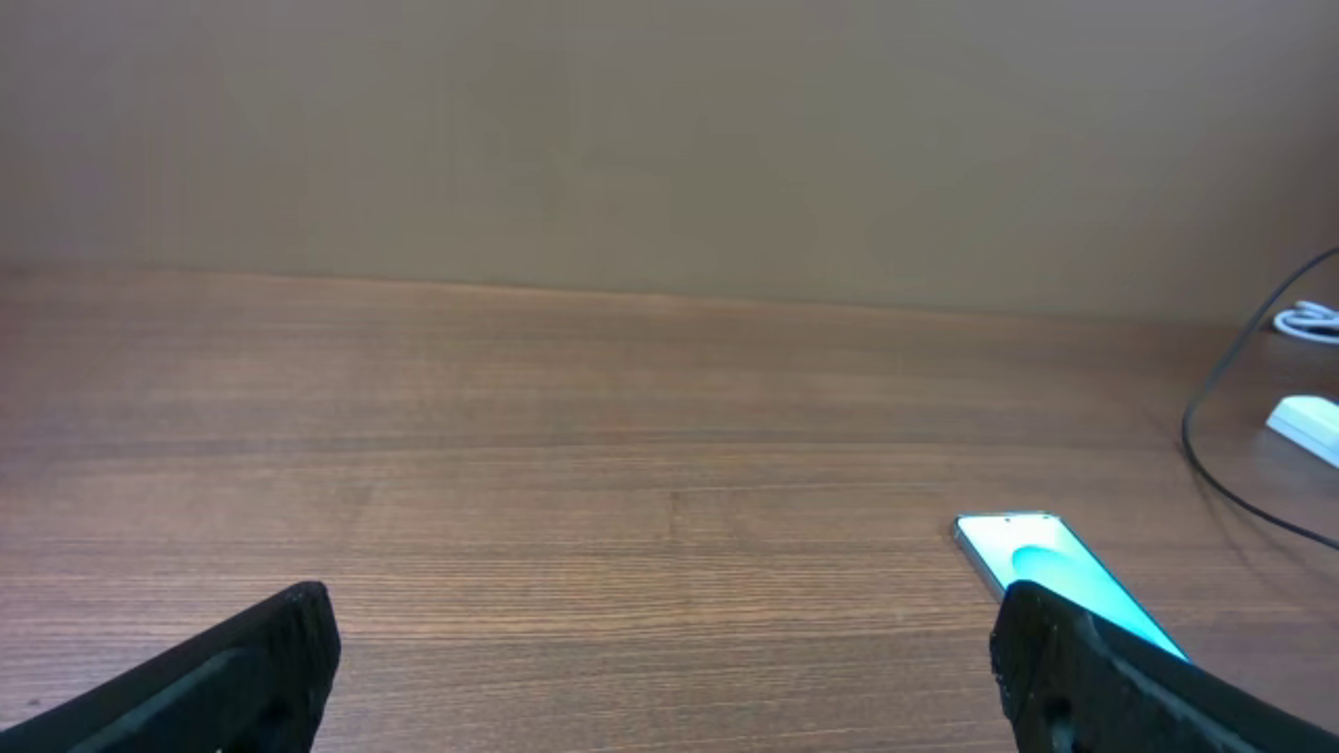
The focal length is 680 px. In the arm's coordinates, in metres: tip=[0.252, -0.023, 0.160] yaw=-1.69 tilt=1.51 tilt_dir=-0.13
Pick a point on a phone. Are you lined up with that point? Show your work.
Phone: at (1019, 544)
Spot straight below the gripper: below the image
Gap right in the image: about 0.213 m
Gap up in the image: about 0.211 m
Image right, in the arm's axes = (cos(yaw), sin(yaw)) = (cos(-1.69), sin(-1.69)) = (-0.119, -0.993)
Image up, in the arm's axes = (-sin(yaw), cos(yaw)) = (0.993, -0.119)
Move = gap right * image right + gap up * image up = 0.213 * (-0.119, -0.993) + 0.211 * (0.993, -0.119) = (0.184, -0.237) m
Goal = tip + move = (0.252, -0.023) + (0.184, -0.237) = (0.436, -0.260) m
Distance to move = sqrt(0.184^2 + (-0.237)^2) = 0.300 m
Lined up (within 0.02 m)? 0.300 >= 0.02, so no
